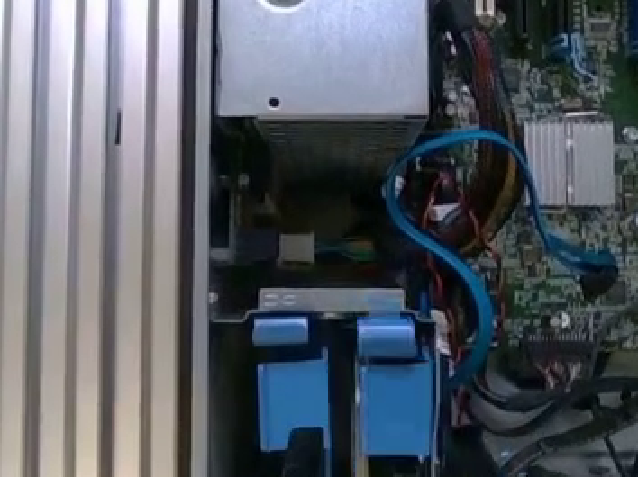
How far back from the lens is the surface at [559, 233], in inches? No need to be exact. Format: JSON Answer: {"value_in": 14}
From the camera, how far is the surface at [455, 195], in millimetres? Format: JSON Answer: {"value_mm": 312}
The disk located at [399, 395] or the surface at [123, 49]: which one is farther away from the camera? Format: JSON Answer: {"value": "surface at [123, 49]"}
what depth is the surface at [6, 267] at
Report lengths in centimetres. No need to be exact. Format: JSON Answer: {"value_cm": 37}
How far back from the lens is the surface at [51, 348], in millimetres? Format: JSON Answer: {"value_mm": 363}
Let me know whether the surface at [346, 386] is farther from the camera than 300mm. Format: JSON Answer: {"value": false}
